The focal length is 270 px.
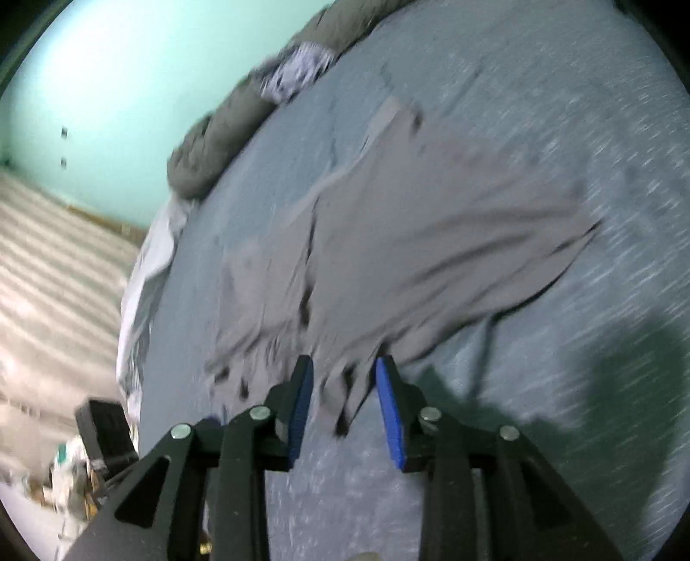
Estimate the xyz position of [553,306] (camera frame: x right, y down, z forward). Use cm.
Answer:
(11.6, 0.4, 11.7)

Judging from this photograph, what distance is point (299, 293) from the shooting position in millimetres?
278

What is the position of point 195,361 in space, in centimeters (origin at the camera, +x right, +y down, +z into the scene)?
(-29.8, 12.4, 45.6)

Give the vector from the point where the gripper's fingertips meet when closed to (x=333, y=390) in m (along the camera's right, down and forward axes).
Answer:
(-0.011, 0.035, 0.072)

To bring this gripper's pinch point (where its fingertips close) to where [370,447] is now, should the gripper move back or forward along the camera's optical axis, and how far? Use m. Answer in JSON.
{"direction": "forward", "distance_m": 0.036}

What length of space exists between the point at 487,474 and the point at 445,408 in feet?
0.255

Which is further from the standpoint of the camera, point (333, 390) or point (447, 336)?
point (333, 390)

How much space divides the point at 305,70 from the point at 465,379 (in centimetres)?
79.9

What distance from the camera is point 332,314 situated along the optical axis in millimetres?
234

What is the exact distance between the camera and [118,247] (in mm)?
1366

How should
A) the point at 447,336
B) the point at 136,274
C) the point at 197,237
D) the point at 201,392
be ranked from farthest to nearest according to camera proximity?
the point at 136,274 > the point at 197,237 > the point at 201,392 > the point at 447,336

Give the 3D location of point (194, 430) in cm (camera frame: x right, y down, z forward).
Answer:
(-5.0, 4.4, 7.0)

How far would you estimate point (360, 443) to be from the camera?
171 mm

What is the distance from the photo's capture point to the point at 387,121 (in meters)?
0.273

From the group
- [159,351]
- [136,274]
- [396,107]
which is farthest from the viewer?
[136,274]

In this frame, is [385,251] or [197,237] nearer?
[385,251]

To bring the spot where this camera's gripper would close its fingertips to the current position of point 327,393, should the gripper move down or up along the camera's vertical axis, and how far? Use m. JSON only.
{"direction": "down", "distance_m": 0.039}

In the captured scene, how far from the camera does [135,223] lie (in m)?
1.492

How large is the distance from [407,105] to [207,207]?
0.817m

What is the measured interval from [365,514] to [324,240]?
25.6 cm

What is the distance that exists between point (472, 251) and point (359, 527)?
0.710ft

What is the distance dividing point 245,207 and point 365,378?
0.469m

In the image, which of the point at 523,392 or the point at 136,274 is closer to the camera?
the point at 523,392

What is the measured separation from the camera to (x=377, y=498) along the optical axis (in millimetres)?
149

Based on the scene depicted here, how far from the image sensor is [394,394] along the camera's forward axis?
96mm

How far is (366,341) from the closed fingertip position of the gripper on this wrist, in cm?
7.0

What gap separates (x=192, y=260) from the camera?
2.356 ft
